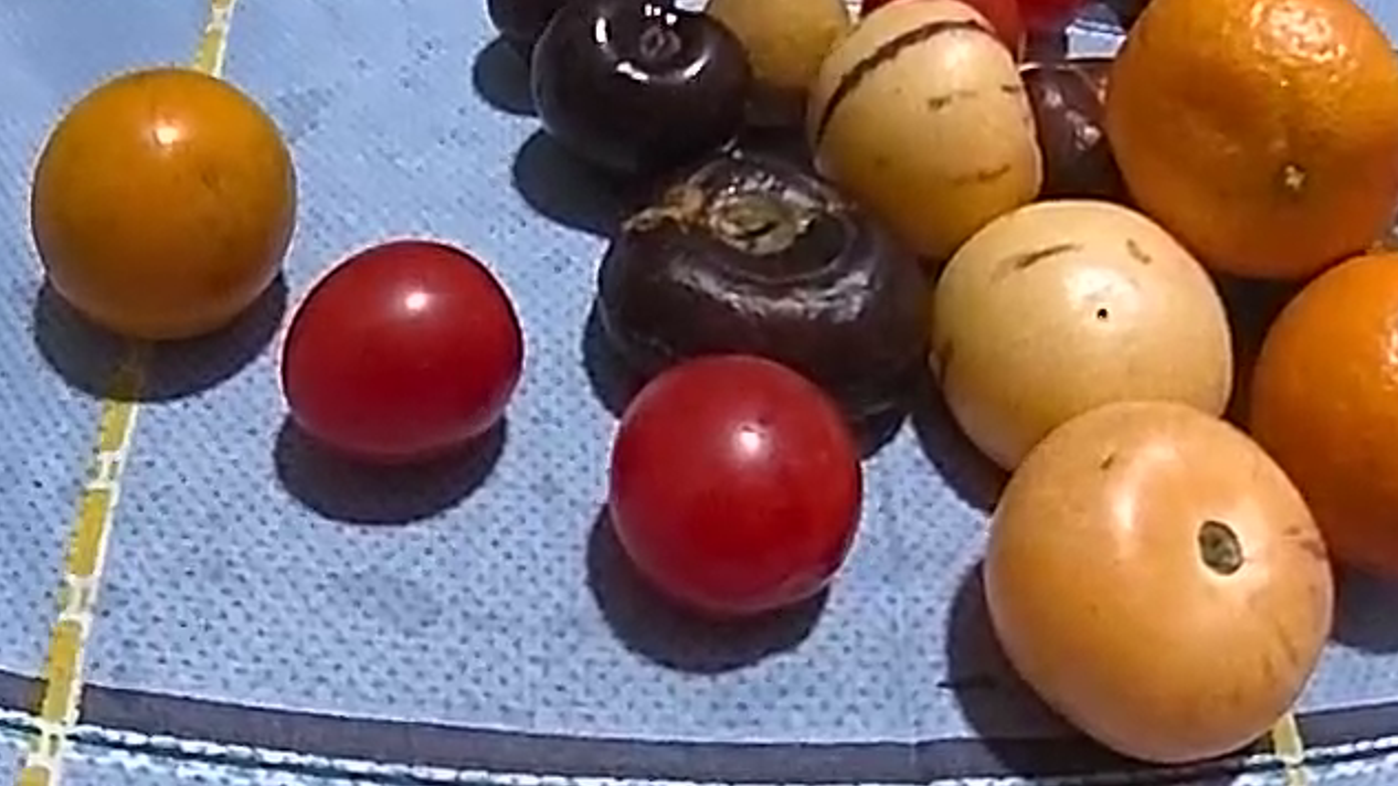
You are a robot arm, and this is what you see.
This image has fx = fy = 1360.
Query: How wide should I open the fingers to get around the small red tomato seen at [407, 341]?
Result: Approximately 2.9 centimetres
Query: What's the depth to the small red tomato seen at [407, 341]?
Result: Approximately 16.2 centimetres
